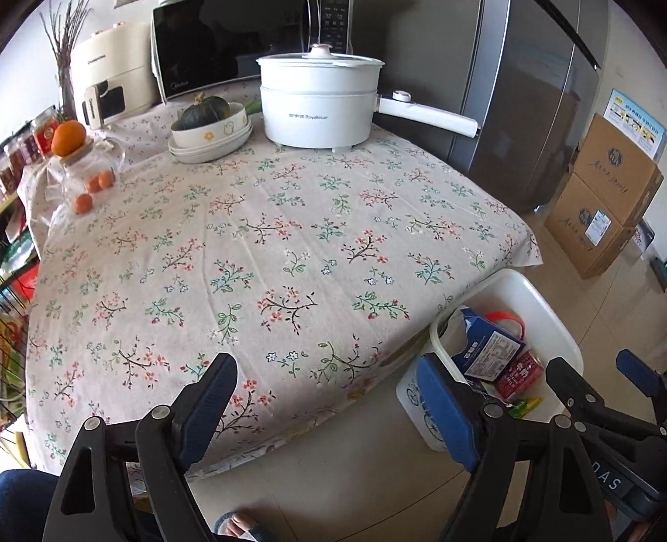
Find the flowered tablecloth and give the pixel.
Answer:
(293, 235)

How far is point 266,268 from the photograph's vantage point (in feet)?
0.950

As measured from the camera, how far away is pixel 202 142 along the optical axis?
1.342 feet

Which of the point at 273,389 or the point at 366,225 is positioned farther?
the point at 366,225

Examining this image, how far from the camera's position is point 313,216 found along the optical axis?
1.138ft

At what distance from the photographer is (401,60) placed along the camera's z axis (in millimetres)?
569

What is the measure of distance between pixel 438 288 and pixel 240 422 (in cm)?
23.5

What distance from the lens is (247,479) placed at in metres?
0.372

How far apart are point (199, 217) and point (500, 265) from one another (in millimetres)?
429

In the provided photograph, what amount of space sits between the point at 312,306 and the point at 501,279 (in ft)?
1.062

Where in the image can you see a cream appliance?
[111, 82]

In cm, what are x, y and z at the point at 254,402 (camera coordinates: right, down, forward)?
(-6.5, 10.7, 19.7)

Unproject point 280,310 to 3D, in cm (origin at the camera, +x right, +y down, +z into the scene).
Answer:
(-5.0, 3.8, 25.5)

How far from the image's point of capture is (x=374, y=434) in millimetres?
445

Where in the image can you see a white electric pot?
(319, 106)

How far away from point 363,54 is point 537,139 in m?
0.631

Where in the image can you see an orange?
(68, 138)

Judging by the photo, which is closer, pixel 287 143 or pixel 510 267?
pixel 510 267

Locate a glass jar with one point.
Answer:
(81,174)

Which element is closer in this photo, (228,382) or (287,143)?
(228,382)

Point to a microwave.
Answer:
(232, 39)

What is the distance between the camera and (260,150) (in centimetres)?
48.0

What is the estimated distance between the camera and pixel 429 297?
0.271 metres
